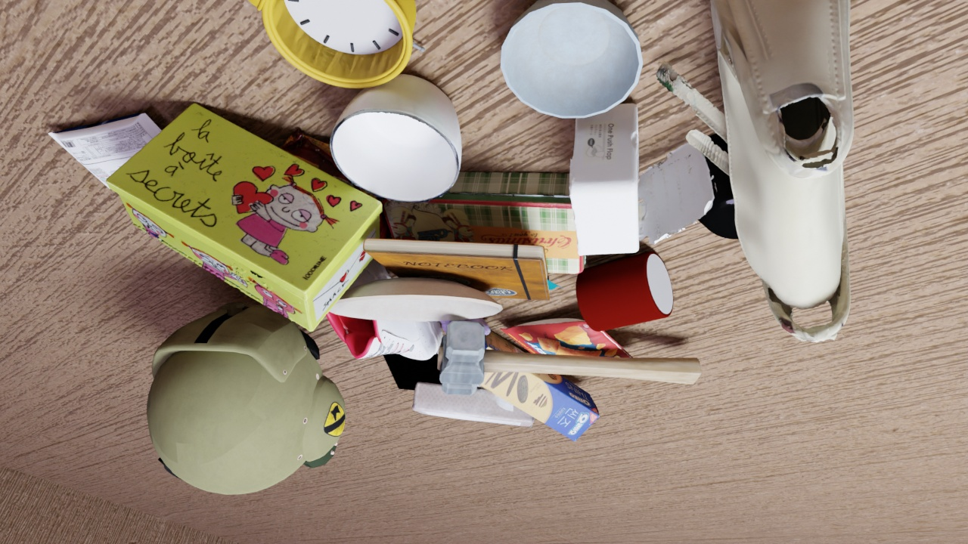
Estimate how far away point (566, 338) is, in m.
0.89
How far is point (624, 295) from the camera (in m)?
0.74
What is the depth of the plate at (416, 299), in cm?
74.6
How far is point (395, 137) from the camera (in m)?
0.58
